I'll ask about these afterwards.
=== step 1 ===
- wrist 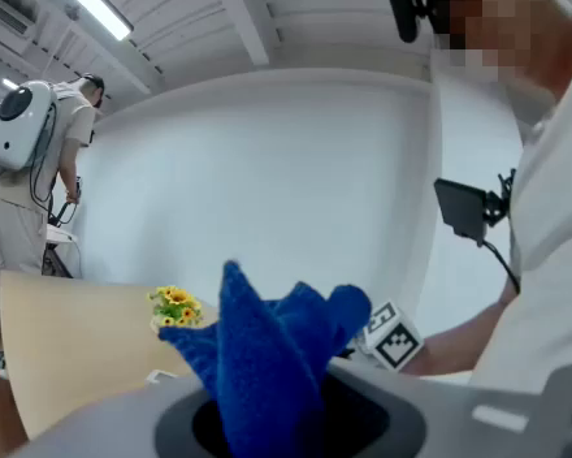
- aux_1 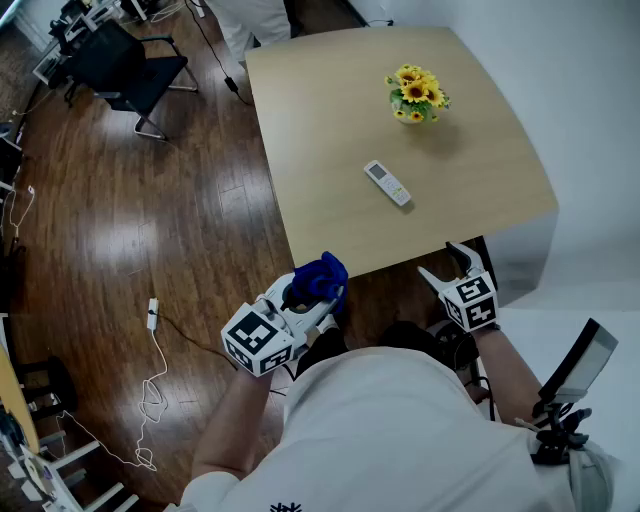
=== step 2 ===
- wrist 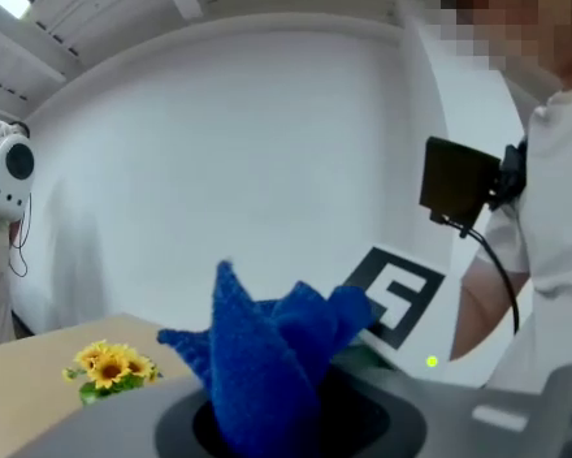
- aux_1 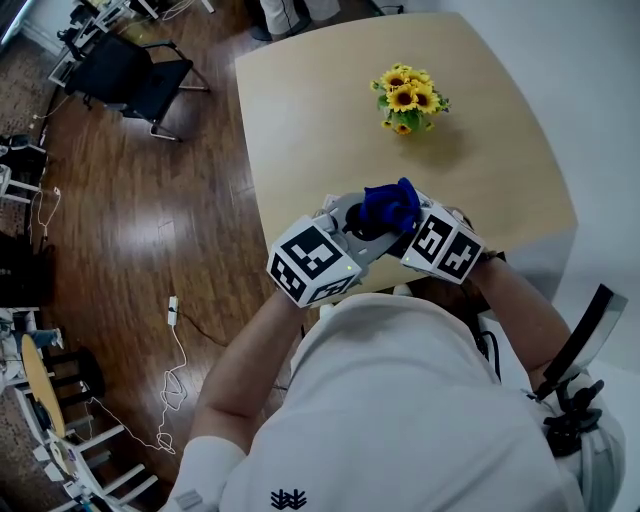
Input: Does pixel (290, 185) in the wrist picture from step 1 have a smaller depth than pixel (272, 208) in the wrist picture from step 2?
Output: no
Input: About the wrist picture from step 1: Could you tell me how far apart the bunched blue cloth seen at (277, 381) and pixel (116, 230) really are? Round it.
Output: 2.2 metres
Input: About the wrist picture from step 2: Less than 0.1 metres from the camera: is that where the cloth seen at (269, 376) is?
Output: yes
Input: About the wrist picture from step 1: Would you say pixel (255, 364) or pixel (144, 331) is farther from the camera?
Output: pixel (144, 331)
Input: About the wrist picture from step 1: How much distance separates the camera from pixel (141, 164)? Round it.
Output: 1.7 metres
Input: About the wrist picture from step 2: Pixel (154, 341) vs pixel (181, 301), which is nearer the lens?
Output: pixel (154, 341)
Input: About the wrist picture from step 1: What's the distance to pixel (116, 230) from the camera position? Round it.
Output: 1.5 metres
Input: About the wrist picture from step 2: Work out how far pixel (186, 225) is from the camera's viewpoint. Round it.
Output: 0.8 metres
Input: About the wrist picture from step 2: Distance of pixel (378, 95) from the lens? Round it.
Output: 0.8 metres
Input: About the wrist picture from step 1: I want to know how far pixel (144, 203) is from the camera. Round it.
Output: 1.5 metres
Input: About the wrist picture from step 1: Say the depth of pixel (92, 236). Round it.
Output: 1.7 metres
